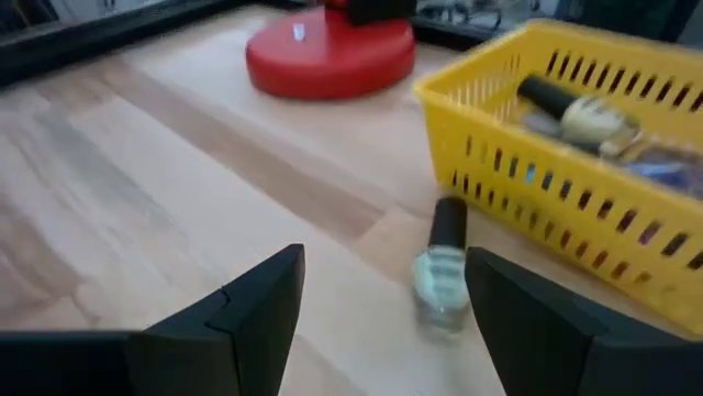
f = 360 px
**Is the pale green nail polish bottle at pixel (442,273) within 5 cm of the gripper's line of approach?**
Yes.

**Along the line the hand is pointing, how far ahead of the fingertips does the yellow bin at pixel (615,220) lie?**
1.6 cm.

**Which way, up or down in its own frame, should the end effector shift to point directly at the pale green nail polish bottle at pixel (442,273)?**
Down.

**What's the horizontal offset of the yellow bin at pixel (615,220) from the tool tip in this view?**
Right: 7.9 cm.

